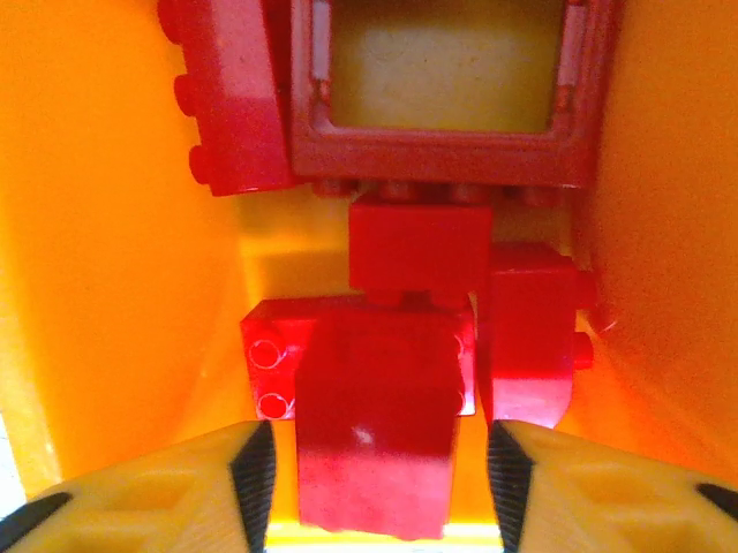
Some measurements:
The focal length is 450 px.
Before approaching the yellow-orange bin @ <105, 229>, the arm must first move 0.050 meters to the left and 0.044 meters up.
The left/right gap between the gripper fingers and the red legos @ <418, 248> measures 0.008 meters to the right.
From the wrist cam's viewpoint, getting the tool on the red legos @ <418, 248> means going up.
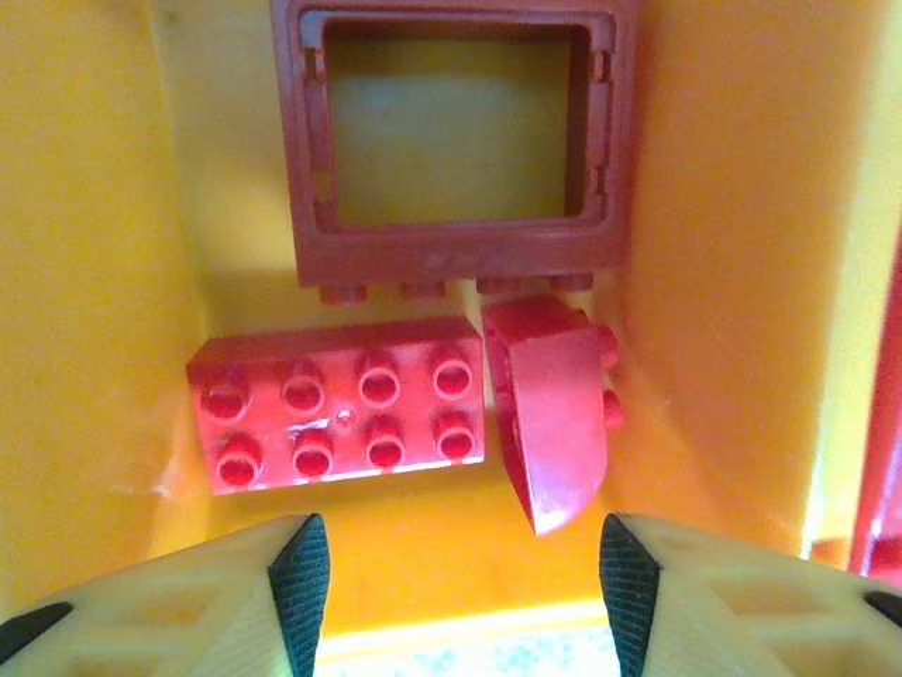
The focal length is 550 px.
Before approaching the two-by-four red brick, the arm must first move 0.028 meters to the left and 0.002 meters up.
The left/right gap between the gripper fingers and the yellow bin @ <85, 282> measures 0.061 meters to the left.
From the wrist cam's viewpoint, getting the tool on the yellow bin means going up.
